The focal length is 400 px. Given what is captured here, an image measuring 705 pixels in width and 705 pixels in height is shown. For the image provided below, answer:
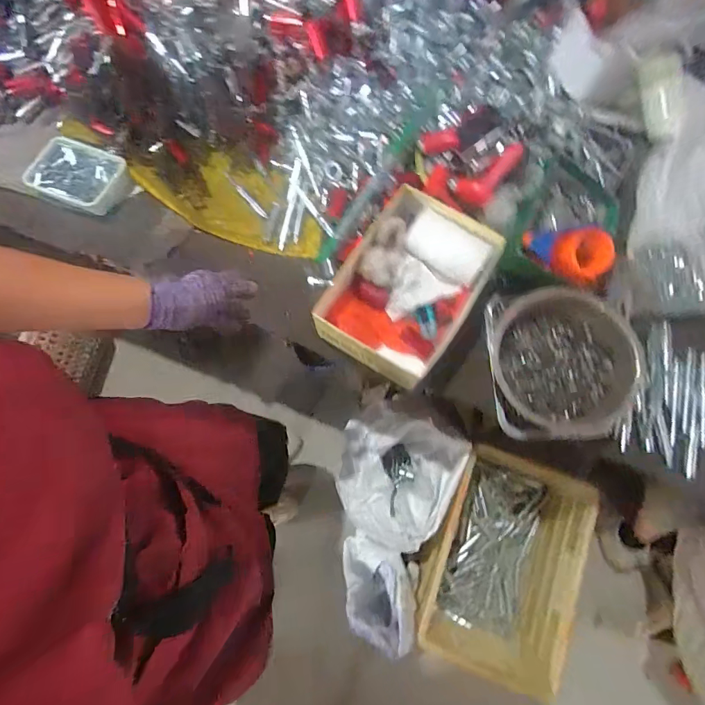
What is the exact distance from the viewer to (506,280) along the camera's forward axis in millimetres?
666

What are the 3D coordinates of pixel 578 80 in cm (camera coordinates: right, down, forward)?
(41.8, -50.4, 74.0)

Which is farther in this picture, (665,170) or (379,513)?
(379,513)

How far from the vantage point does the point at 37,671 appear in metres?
0.173

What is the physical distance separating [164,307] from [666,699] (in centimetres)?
149.0

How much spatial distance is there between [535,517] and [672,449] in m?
0.563

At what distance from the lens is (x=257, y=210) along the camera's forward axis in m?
0.804

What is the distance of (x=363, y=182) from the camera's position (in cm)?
76.4

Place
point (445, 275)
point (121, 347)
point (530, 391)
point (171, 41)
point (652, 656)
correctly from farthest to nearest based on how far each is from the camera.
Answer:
point (121, 347), point (652, 656), point (171, 41), point (445, 275), point (530, 391)

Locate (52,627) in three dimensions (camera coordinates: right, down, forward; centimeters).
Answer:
(-14.0, 12.8, 18.6)

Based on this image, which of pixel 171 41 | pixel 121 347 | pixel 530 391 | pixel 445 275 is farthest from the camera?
pixel 121 347

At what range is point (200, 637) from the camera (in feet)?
1.538

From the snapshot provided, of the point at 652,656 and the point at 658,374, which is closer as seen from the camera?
the point at 658,374

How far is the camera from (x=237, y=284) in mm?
494

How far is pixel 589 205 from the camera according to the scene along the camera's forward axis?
0.708 meters

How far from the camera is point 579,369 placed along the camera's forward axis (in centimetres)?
63.1

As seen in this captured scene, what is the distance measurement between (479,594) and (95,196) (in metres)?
1.332

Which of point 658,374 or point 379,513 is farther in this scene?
point 379,513

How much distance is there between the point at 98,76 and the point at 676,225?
115.8cm

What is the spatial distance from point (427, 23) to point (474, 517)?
1190 mm

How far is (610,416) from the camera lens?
1.940 ft

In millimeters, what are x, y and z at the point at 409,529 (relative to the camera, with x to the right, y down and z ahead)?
(130, 408, 920)

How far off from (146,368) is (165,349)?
83mm
